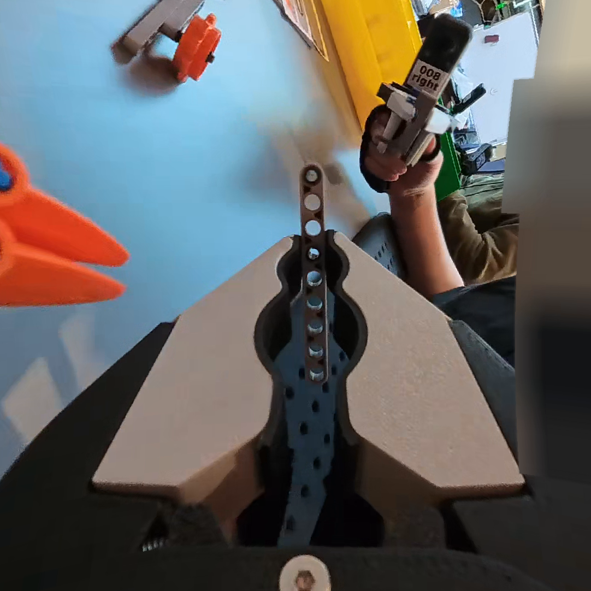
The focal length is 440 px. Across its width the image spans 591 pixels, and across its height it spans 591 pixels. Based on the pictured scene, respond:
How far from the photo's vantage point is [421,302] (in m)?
0.10

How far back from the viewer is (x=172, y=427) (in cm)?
7.5

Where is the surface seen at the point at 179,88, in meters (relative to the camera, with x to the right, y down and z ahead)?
(-0.067, -0.122, 0.255)

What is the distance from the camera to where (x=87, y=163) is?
0.18 m

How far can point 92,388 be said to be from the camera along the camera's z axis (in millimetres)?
83

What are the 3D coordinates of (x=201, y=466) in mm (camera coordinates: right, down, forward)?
(-14, 26, 69)

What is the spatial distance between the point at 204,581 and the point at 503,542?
0.04 meters

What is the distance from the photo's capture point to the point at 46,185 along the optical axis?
0.548 ft

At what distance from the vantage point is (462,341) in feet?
0.29

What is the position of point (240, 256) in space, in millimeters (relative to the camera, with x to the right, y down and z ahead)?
(-33, -25, 273)

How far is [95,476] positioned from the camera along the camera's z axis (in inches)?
2.70

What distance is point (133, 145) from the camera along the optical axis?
0.693 ft

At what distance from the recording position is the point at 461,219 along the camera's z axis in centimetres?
116.2
